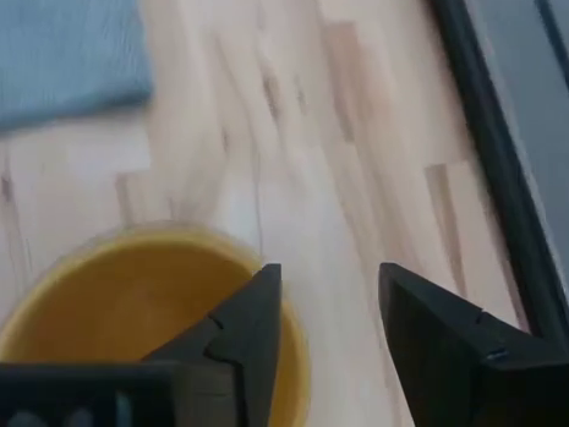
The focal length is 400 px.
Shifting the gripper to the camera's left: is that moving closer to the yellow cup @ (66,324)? yes
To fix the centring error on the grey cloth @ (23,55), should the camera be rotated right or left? left
